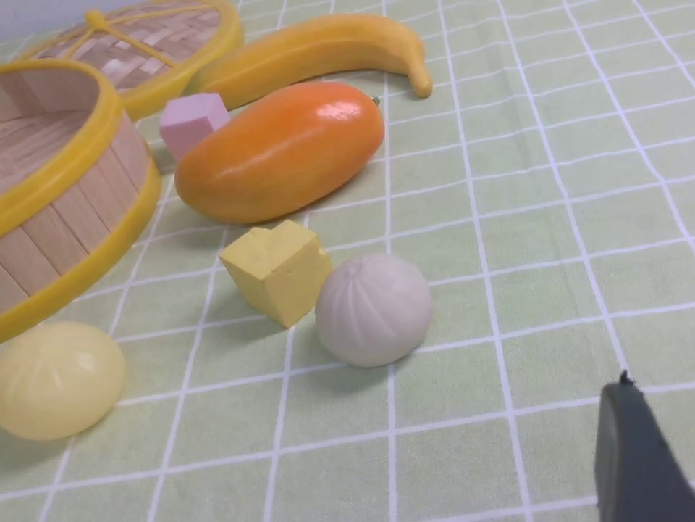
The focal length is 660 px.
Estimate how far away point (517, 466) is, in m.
0.245
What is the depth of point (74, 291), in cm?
36.8
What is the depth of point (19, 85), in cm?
46.2
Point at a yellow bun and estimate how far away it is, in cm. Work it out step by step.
Position in the image: (57, 375)
Opposite edges: (30, 330), (80, 431)
Size in pixels = √((80 − 30)² + (431 − 330)²) = 113 px
Physical size ≈ 5.0 cm
Distance = focal length × physical size / size in pixels = 660 × 5.0 / 113 = 29.2 cm
